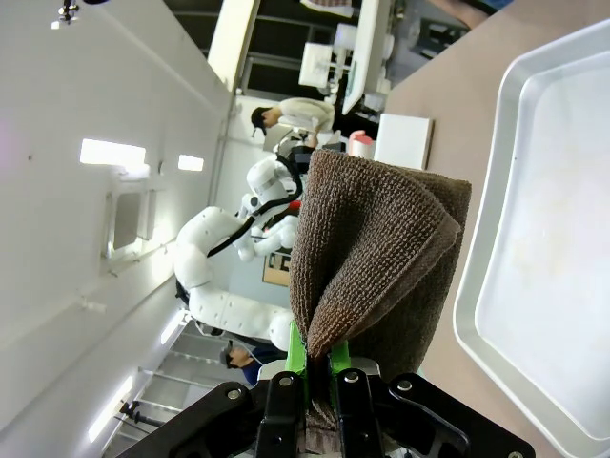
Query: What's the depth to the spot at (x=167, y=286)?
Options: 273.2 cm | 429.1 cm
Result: 429.1 cm
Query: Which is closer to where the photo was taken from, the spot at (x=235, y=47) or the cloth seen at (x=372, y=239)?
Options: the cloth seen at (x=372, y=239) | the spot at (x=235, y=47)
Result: the cloth seen at (x=372, y=239)
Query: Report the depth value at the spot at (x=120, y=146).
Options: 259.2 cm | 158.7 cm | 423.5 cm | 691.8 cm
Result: 259.2 cm
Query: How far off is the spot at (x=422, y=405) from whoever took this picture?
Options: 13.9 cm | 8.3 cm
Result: 8.3 cm
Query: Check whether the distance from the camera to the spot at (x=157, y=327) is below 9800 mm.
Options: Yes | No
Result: Yes
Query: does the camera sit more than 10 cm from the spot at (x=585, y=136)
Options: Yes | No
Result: Yes
